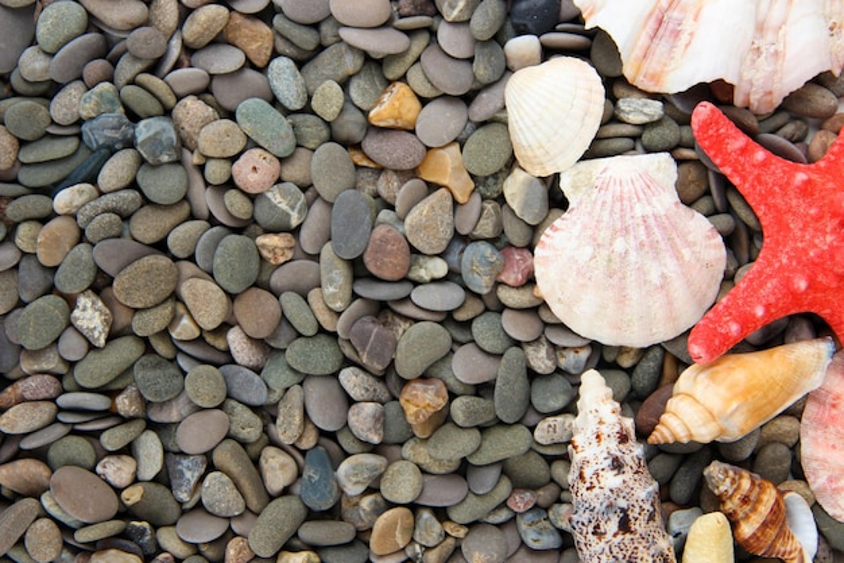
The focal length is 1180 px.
Please verify whether the lens is less than 10in from the orange conch shell at (740, 392). Answer in JSON.
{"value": false}
Depth estimate for the smooth round stone at (376, 39), please. (Unit: inches) Round it. Answer in JSON.
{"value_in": 16}
Is the starfish arm at (738, 154) in excess of 40in from the lens? Answer in JSON.
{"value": false}
i need the depth for the flat oval stone at (84, 494)
(Unit: inches) Round it. Answer in JSON.
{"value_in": 16}
is the tan pebble at (448, 170) further away than 8in from cam
Answer in JSON.
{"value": true}
Distance from camera to pixel (832, 120): does it exceed 30in? Answer in JSON.
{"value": false}
Has the seashell at (628, 253) got more than 9in of space between it and the camera? Answer in JSON.
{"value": true}
What depth would a depth sensor at the camera report for pixel (275, 93)? (Unit: inches) Round it. Answer in JSON.
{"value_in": 16}
